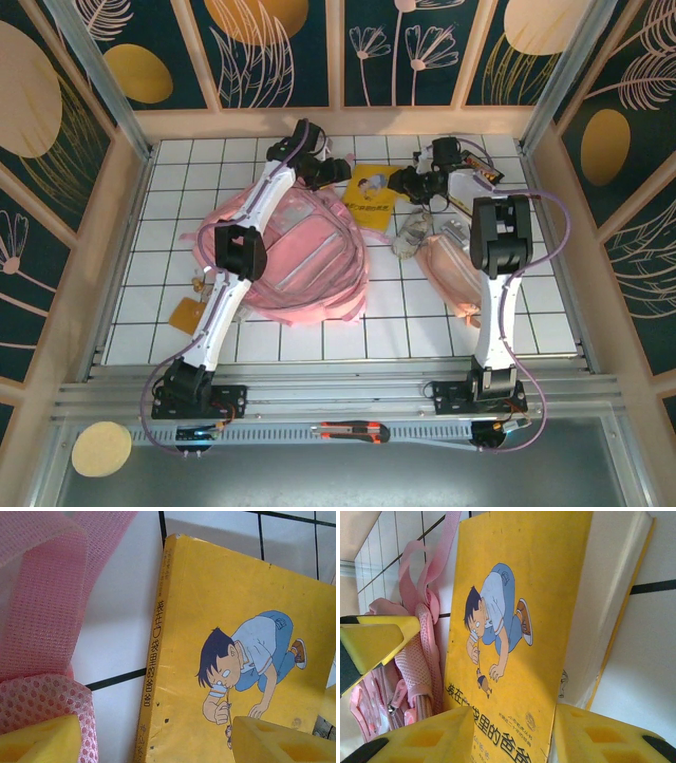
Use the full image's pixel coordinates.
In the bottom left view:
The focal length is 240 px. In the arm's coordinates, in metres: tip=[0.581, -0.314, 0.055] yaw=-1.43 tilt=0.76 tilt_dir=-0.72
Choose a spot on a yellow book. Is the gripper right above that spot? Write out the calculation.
Yellow book: at (214, 595)
Going straight down, the gripper lands at: (110, 705)
Gap right in the picture ≈ 0.056 m
Gap up in the picture ≈ 0.060 m
Picture right, in the arm's axes = (cos(yaw), sin(yaw)) = (cos(-1.43), sin(-1.43)) = (0.140, -0.990)
Picture up, in the arm's axes = (-sin(yaw), cos(yaw)) = (0.990, 0.140)
Move = gap right × picture right + gap up × picture up = 0.056 × (0.140, -0.990) + 0.060 × (0.990, 0.140) = (0.067, -0.047) m
Goal = tip + move = (0.581, -0.314) + (0.067, -0.047) = (0.648, -0.361) m
Distance to move = √(0.067² + (-0.047)²) = 0.082 m
Lined up (within 0.02 m)? 0.082 ≥ 0.02, so no
